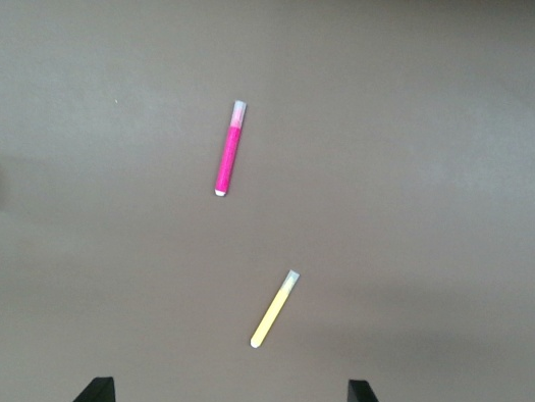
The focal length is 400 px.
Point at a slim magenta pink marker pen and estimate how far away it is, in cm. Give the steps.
Pixel: (239, 106)
Opposite edges: (219, 195), (241, 101)
Span in pixels = sqrt((241 - 219)**2 + (195 - 101)**2) = 97 px
True span ~ 13.5 cm
Distance = focal length * true span / span in pixels = 400 * 13.5 / 97 = 55.7 cm
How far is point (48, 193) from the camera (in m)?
0.581
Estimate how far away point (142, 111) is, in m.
0.560
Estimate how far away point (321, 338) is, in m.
0.610
